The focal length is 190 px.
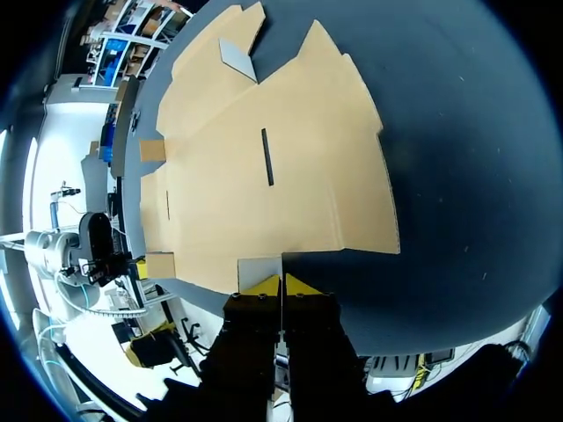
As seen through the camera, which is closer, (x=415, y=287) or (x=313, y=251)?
(x=415, y=287)

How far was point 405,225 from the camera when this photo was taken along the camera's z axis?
82 mm

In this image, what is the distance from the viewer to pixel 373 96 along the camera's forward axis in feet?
0.27

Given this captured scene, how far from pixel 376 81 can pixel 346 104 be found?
0.085 feet

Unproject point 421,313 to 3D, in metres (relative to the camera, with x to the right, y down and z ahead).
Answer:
(0.082, 0.061, 0.075)

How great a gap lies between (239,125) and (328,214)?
104 mm

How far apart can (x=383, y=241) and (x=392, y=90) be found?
0.285ft

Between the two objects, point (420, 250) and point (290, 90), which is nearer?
point (420, 250)

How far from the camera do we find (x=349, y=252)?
10.1 cm

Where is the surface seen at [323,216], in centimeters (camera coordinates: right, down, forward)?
(2.3, 0.3, 10.8)

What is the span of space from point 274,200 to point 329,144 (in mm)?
52

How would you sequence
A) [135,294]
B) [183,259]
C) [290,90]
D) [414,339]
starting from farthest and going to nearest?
[135,294]
[183,259]
[290,90]
[414,339]

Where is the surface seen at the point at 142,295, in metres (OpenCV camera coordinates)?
(-0.998, 0.593, 0.919)

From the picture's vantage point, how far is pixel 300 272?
119 mm

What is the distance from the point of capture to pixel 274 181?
0.12 metres

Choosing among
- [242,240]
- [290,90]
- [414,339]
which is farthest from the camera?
[242,240]

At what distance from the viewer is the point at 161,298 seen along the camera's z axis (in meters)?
1.04

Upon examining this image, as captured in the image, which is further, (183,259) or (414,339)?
(183,259)

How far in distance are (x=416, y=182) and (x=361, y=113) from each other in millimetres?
49

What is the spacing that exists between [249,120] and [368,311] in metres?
0.16

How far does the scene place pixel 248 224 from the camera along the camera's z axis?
14.2cm

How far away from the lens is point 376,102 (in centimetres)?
8.3

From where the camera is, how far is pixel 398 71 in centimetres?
7.1
